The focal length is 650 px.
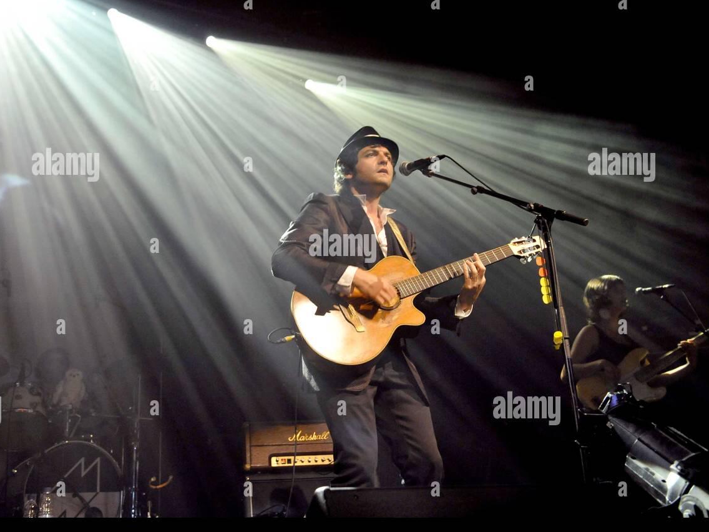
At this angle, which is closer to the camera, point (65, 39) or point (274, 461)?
point (274, 461)

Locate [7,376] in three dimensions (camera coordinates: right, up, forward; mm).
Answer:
(-3473, -1109, 6477)

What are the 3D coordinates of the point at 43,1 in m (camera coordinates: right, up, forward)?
(-2.83, 2.40, 5.93)

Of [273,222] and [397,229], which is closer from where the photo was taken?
[397,229]

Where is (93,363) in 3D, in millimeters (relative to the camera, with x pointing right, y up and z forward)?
(-2692, -1006, 6680)

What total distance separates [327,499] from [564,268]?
4.53 meters

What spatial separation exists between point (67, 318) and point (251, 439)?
303 centimetres

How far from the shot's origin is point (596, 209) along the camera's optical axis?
249 inches

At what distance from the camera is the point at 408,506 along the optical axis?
2440mm

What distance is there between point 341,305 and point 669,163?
13.2 ft

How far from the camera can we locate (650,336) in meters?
6.04

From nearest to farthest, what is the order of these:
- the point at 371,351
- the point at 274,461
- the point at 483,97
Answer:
the point at 371,351
the point at 274,461
the point at 483,97

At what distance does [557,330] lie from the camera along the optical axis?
351 centimetres

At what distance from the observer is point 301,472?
502 cm

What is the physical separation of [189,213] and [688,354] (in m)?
4.73

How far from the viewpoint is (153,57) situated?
6.21 meters

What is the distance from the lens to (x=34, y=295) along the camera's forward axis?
22.8 ft

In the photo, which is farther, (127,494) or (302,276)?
(127,494)

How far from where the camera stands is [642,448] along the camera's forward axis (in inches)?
167

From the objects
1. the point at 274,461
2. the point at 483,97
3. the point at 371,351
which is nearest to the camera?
the point at 371,351

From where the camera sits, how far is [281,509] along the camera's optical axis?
16.2 feet

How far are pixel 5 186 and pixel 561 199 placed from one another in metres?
5.71
